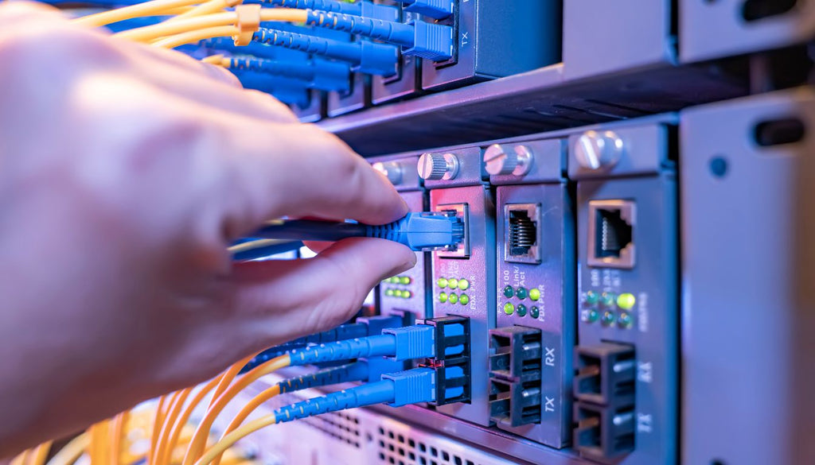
In the real world, how wide is the black port housing at (515, 375)? Reply in plain English.

The width across the black port housing at (515, 375) works out to 1.3cm.

I need the length of the rj45 port at (611, 234). Reply in plain English.

Along its longest axis, the rj45 port at (611, 234) measures 1.6cm.

Give the true size of the black port housing at (515, 375) along its longest axis. Reply in plain English.

Tip to tip, the black port housing at (515, 375) measures about 2.6cm.

What depth would a depth sensor at the camera report for the rj45 port at (611, 234)? Reply in plain English.

Relative to the camera, the rj45 port at (611, 234) sits at a depth of 23.4cm.

